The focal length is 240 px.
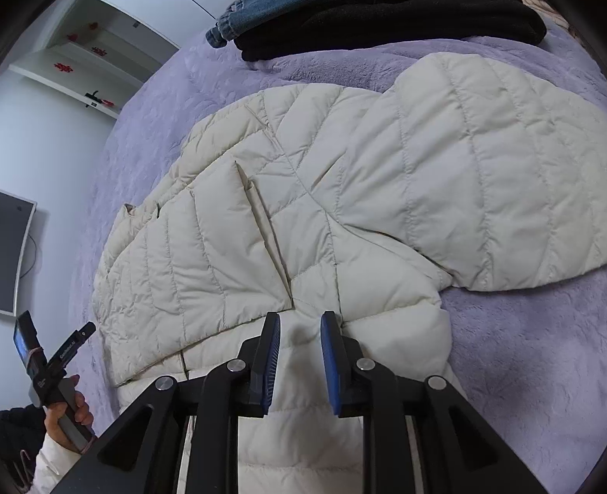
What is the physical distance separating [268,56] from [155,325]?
0.360 metres

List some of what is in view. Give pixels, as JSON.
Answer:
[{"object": "jacket", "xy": [343, 188]}]

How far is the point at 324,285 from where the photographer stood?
0.430 feet

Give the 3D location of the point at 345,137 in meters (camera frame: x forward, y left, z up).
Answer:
(0.142, -0.028, 0.071)

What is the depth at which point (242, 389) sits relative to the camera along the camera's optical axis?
0.067 metres

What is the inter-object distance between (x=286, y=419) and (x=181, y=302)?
117 millimetres

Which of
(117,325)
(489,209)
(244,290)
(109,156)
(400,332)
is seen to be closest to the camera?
(489,209)

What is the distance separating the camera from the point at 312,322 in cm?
13.0

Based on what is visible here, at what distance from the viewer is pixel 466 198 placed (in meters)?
0.083

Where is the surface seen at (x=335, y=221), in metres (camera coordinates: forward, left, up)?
(0.139, -0.019, 0.015)

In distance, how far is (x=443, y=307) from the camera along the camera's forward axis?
0.107 meters

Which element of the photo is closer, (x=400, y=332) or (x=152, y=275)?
(x=400, y=332)

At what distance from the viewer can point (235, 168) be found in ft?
0.547

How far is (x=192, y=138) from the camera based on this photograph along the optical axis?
0.221m

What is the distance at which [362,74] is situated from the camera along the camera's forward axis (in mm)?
178

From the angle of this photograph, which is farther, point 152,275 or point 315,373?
point 152,275

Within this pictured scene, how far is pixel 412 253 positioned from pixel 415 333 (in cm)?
4.1

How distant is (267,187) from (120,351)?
26.1 centimetres
